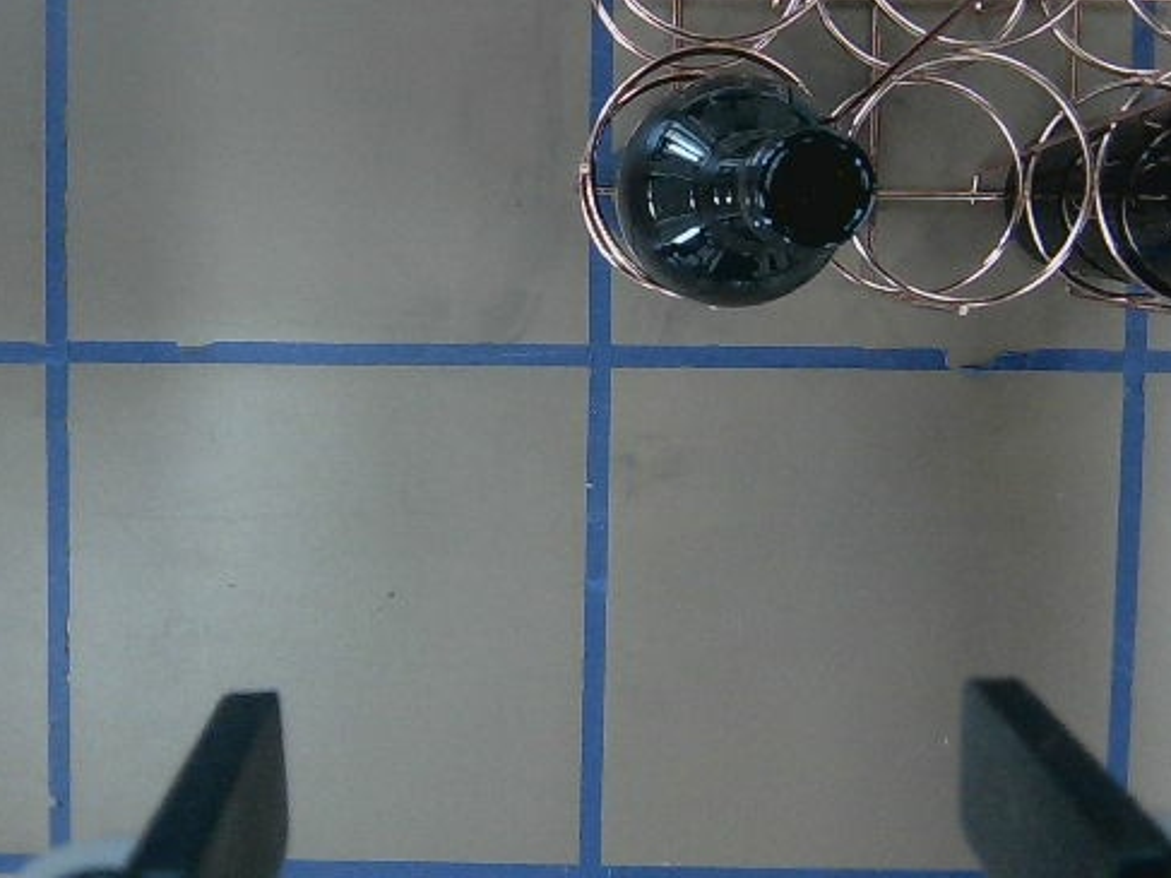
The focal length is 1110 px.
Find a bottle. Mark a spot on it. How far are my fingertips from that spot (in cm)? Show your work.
Where the fingertips would meet: pixel (616, 711), depth ≈ 16.0 cm
Bottle: pixel (744, 193), depth ≈ 25.0 cm
Ahead = object depth − fingertip depth = 25.0 − 16.0 = 9.0 cm
Right of the fingertips ≈ 3.5 cm
Down from the fingertips ≈ -8.3 cm
Distance = √(ahead² + right² + down²) = √(9.0² + 3.5² + (-8.3)²) = 12.7 cm
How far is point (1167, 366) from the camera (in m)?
0.494
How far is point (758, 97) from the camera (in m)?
0.327
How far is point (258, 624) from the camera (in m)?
0.506
